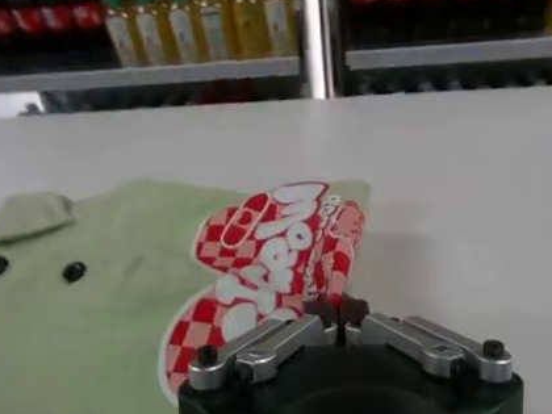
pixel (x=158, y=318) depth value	25.3 cm
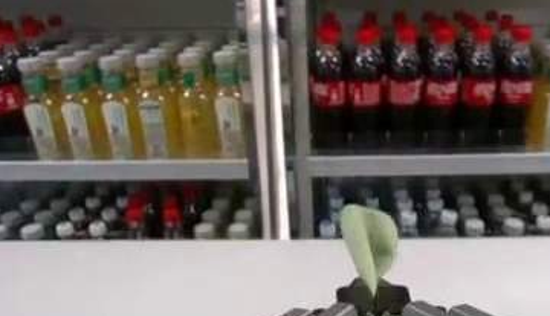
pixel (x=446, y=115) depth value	91.7 cm
